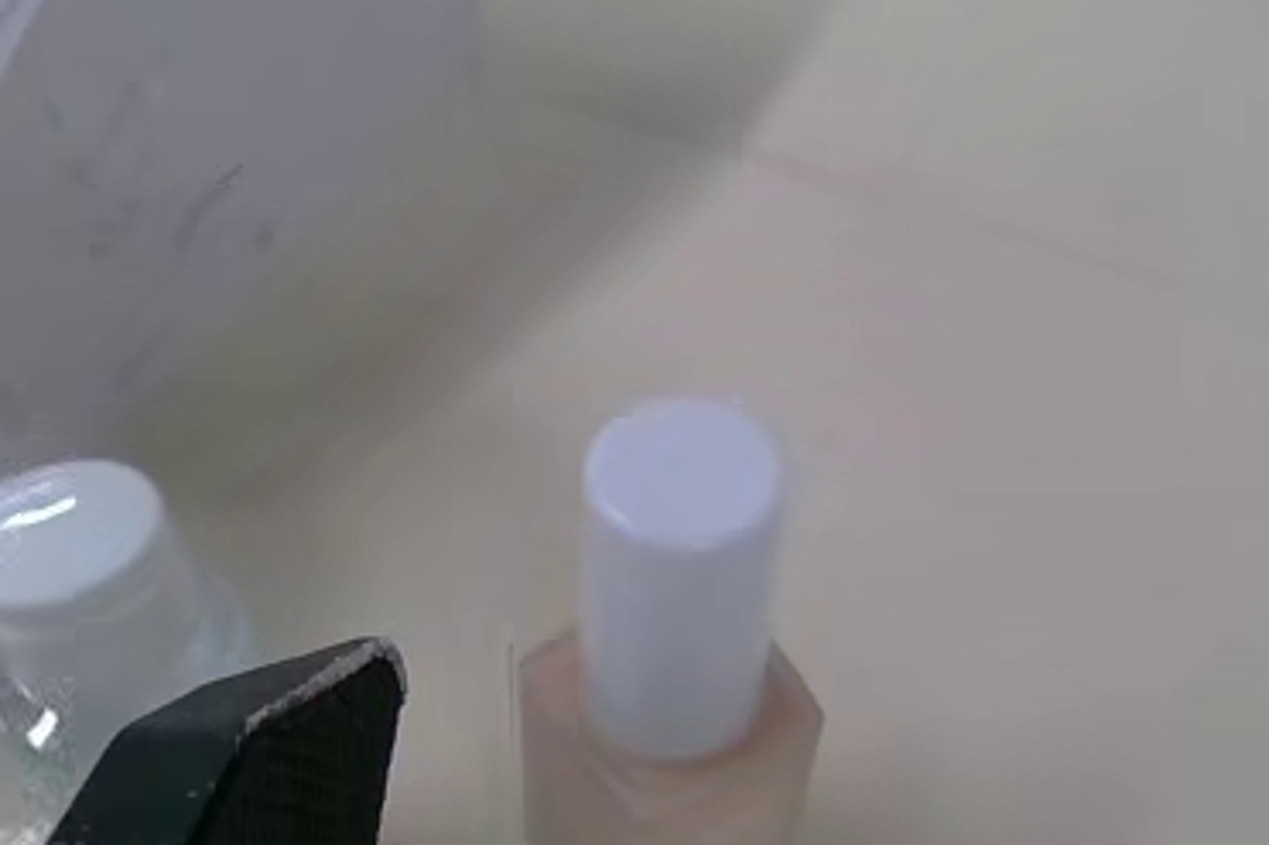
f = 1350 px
> Suppose the wrist-camera picture is spun 180 degrees. Of the cap at column 682, row 473 or the bottle at column 668, row 720, which ends up closer to the image's bottom?
the cap
> After applying np.flipud to the image, which would appear higher, the cap at column 682, row 473 or the bottle at column 668, row 720?
the bottle
